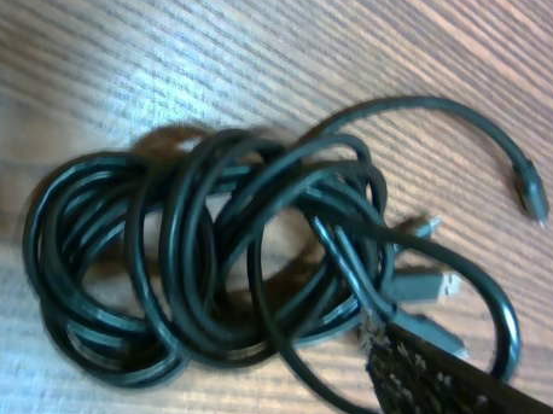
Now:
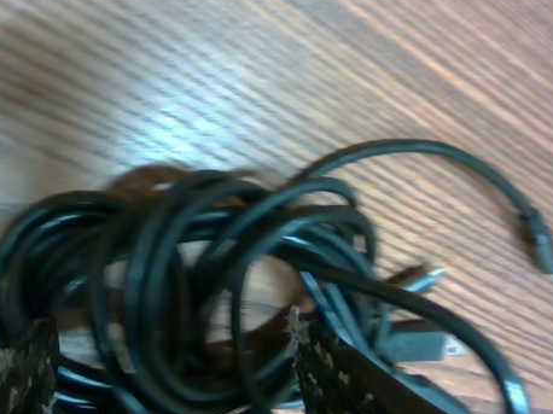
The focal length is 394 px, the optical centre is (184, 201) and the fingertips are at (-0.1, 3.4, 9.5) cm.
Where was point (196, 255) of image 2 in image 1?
[219, 209]
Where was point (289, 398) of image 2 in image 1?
[304, 335]
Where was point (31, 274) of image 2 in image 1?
[65, 230]
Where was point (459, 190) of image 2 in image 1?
[458, 143]
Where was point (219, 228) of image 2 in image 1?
[241, 183]
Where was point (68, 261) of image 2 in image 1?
[100, 217]
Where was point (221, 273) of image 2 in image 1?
[247, 224]
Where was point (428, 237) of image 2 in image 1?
[427, 189]
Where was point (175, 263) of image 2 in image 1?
[204, 216]
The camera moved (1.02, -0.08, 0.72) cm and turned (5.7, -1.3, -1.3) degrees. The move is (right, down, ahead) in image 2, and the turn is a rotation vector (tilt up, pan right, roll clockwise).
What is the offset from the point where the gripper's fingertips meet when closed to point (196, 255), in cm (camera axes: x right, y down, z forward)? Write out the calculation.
Same point in image 1: (219, 209)
Lens distortion: small
Corrected for the turn = (219, 209) rotated by (-5.7, 1.3, 1.3) degrees = (228, 249)
Parallax in x = 228 − 196 = 32 px
Pixels from centre = 228 − 184 = 44 px
Depth = (focal length × move right − pixels from centre × move ahead) / parallax = (394 × 1.02 − 44 × 0.72) / 32 = (401.88 − 31.68) / 32 = 370.2 / 32 = 11.6 cm
Right of the camera = (x − centre x) × depth / focal length = (196 − 184) × 11.6 / 394 = 0.4 cm
Down from the camera = (y − centre y) × depth / focal length = (255 − 201) × 11.6 / 394 = 1.6 cm
From the fingertips = (right, down, depth) − fingertips = (0.4, 1.6, 11.6) − (-0.1, 3.4, 9.5) = (0.5, -1.8, 2.1) cm
Between the fingers? no
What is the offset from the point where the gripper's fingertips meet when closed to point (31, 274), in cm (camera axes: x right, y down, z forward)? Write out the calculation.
Same point in image 1: (65, 230)
Lens distortion: small
Corrected for the turn = (65, 230) rotated by (-5.7, 1.3, 1.3) degrees = (72, 267)
Parallax in x = 72 − 31 = 41 px
Pixels from centre = 72 − 184 = -112 px
Depth = (focal length × move right − pixels from centre × move ahead) / parallax = (394 × 1.02 − (-112) × 0.72) / 41 = (401.88 − (-80.64)) / 41 = 482.52 / 41 = 11.8 cm
Right of the camera = (x − centre x) × depth / focal length = (31 − 184) × 11.8 / 394 = -4.6 cm
Down from the camera = (y − centre y) × depth / focal length = (274 − 201) × 11.8 / 394 = 2.2 cm
From the fingertips = (right, down, depth) − fingertips = (-4.6, 2.2, 11.8) − (-0.1, 3.4, 9.5) = (-4.5, -1.2, 2.3) cm
Between the fingers? no
